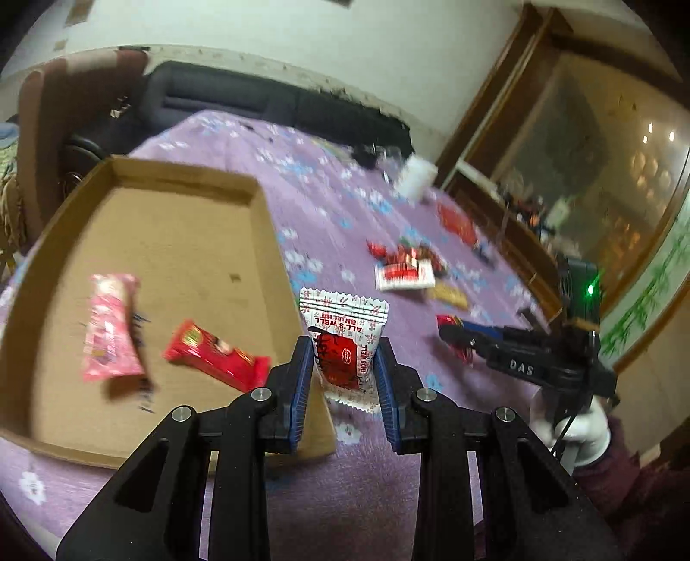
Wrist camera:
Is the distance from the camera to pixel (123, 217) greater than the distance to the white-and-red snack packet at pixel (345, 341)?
Yes.

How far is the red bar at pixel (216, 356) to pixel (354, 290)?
About 178 mm.

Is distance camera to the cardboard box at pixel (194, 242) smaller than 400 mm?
Yes.

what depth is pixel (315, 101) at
About 1319 mm.

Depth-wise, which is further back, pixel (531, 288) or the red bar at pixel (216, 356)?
Pixel (531, 288).

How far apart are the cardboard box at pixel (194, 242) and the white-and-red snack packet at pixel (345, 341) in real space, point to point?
About 201 mm.

